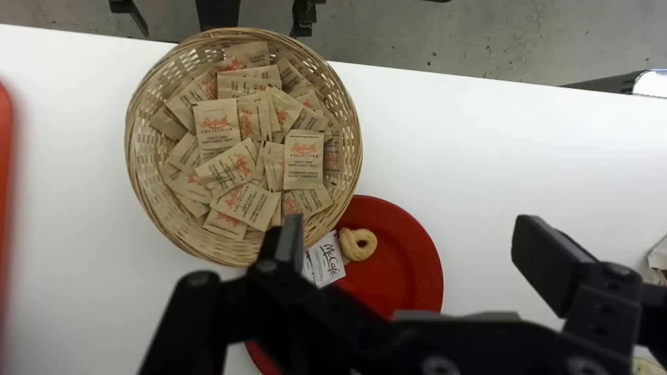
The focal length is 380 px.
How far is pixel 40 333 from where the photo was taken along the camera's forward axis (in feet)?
1.325

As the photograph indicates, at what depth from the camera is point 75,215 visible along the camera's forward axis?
1.319 feet

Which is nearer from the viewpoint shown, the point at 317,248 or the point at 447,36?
the point at 317,248

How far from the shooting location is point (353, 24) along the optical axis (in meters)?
1.368

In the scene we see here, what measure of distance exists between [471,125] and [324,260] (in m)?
0.265

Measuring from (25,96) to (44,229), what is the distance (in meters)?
0.136

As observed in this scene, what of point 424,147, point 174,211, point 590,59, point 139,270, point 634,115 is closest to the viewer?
point 174,211

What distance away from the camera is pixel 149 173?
1.183 feet

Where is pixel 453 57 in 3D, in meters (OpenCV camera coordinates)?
(0.457, -0.507, 1.472)

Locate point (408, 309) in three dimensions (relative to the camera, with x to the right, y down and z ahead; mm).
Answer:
(98, 160, 508)

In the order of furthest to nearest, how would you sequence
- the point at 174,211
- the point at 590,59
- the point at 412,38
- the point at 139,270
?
the point at 590,59 → the point at 412,38 → the point at 139,270 → the point at 174,211

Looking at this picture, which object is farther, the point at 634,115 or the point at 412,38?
the point at 412,38

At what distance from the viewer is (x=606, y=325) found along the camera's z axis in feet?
0.286

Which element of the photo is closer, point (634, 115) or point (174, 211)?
point (174, 211)

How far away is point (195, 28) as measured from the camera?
1.211 m

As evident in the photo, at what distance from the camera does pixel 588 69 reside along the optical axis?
1.627 metres

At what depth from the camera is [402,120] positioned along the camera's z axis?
0.486 metres

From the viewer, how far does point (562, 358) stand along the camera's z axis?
7.6 centimetres

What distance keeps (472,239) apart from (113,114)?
0.468m

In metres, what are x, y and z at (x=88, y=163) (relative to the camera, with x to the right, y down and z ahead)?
(-0.257, -0.027, 0.401)

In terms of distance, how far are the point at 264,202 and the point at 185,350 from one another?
12.87 inches

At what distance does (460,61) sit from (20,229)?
1.459 m

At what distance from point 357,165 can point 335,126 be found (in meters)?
0.051
